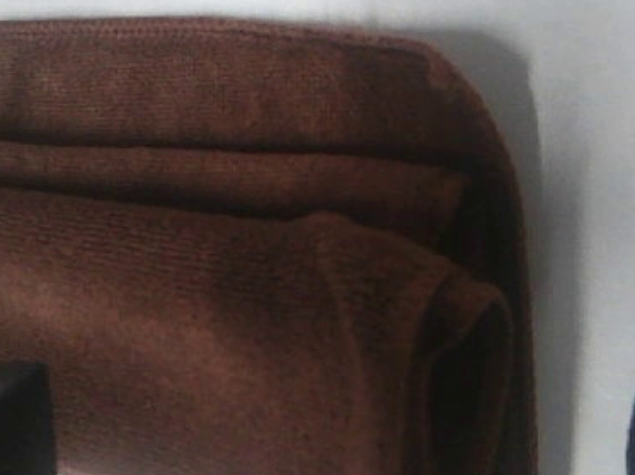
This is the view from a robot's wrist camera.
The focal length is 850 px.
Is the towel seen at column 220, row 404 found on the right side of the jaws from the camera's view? No.
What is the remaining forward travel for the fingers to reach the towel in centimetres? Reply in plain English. 2 centimeters along the approach axis.
